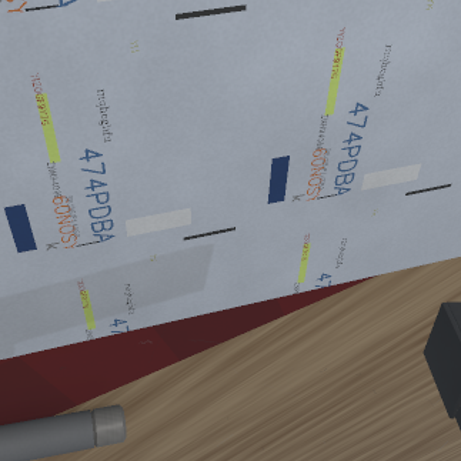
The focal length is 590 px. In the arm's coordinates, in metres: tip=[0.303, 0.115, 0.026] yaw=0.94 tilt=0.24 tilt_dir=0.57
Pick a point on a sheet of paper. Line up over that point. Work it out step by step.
Sheet of paper: at (140, 60)
Where the gripper would land: (157, 251)
Offset right in the picture ≈ -0.002 m
Offset up in the picture ≈ 0.054 m
Picture right, in the arm's axes = (cos(yaw), sin(yaw)) = (cos(0.94), sin(0.94)) = (0.590, 0.808)
Picture up, in the arm's axes = (-sin(yaw), cos(yaw)) = (-0.808, 0.590)
Move = offset right × picture right + offset up × picture up = -0.002 × (0.590, 0.808) + 0.054 × (-0.808, 0.590) = (-0.045, 0.030) m
Goal = tip + move = (0.303, 0.115) + (-0.045, 0.030) = (0.258, 0.145) m
Distance to move = √((-0.045)² + 0.030²) = 0.054 m
Lined up before moving (within 0.02 m)? 0.054 ≥ 0.02, so no
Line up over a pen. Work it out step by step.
Pen: at (0, 446)
Where the gripper would land: (157, 251)
Offset right in the picture ≈ -0.049 m
Offset up in the picture ≈ -0.063 m
Picture right, in the arm's axes = (cos(yaw), sin(yaw)) = (cos(0.94), sin(0.94)) = (0.590, 0.808)
Picture up, in the arm's axes = (-sin(yaw), cos(yaw)) = (-0.808, 0.590)
Move = offset right × picture right + offset up × picture up = -0.049 × (0.590, 0.808) + (-0.063) × (-0.808, 0.590) = (0.022, -0.077) m
Goal = tip + move = (0.303, 0.115) + (0.022, -0.077) = (0.325, 0.038) m
Distance to move = √(0.022² + (-0.077)²) = 0.080 m
Lined up before moving (within 0.02 m)? 0.080 ≥ 0.02, so no
